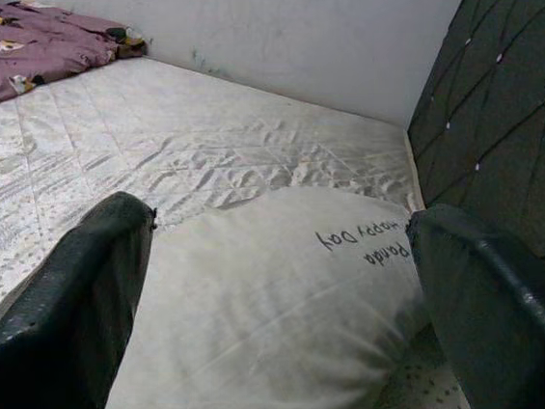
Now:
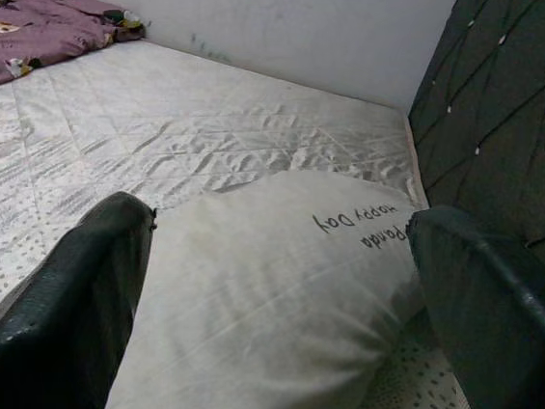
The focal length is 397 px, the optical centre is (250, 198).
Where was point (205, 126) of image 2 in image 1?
[207, 142]
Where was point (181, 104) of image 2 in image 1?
[183, 120]
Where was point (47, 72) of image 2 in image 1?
[50, 89]
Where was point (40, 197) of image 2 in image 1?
[43, 213]
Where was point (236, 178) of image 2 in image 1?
[238, 195]
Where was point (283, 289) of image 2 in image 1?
[287, 308]
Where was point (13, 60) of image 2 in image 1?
[16, 77]
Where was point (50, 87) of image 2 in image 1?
[53, 103]
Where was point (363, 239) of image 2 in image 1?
[366, 256]
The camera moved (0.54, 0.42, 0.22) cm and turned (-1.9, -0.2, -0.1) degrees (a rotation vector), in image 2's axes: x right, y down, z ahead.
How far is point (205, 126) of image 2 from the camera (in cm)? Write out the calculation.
In image 1: (207, 142)
Lens distortion: small
With the camera's turn undone = (207, 142) rotated by (1.9, 0.2, 0.1) degrees = (208, 128)
Shift in x = 208 − 205 = 3 px, too small to triangulate
Depth ≈ 100.0 cm
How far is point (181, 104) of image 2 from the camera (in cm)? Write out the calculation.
In image 1: (183, 120)
Lens distortion: small
With the camera's turn undone = (183, 120) rotated by (1.9, 0.2, 0.1) degrees = (184, 106)
Shift in x = 184 − 181 = 3 px, too small to triangulate
Depth ≈ 108.6 cm
